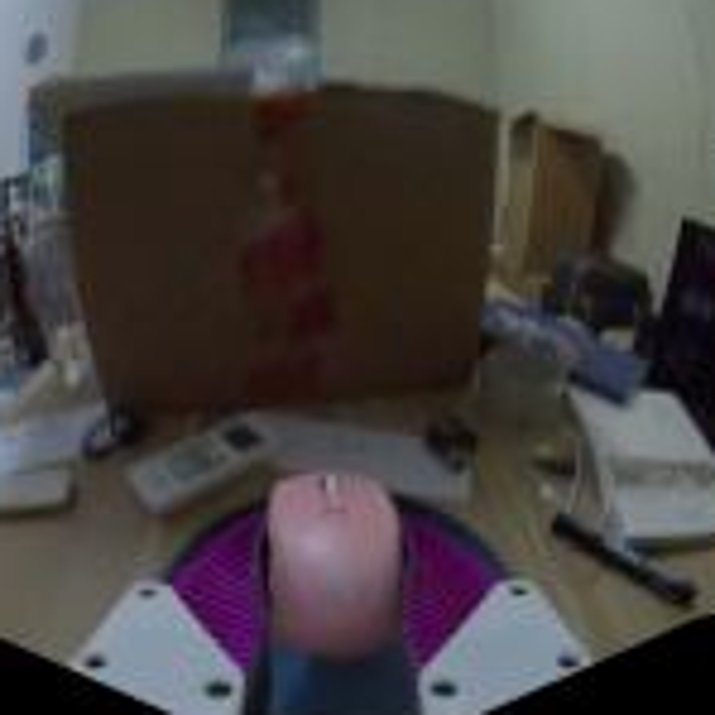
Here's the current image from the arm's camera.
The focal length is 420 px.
**checking depth order, the large cardboard box at 271,247 or the spot at pixel 299,568 nearer the camera?**
spot at pixel 299,568

**The wooden table at 55,554 nearer to the lens than the spot at pixel 554,515? (Y/N)**
Y.

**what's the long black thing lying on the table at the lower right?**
a black marker pen

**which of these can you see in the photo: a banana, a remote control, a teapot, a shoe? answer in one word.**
remote

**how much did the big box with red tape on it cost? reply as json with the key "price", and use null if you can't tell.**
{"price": null}

**I'm trying to figure out if the pink computer mouse at 338,573 or the point at 664,472 is closer to the camera. Which?**
pink computer mouse

**Of the black pen at 616,559 and the spot at pixel 506,93, which has the smaller depth?**
black pen at 616,559

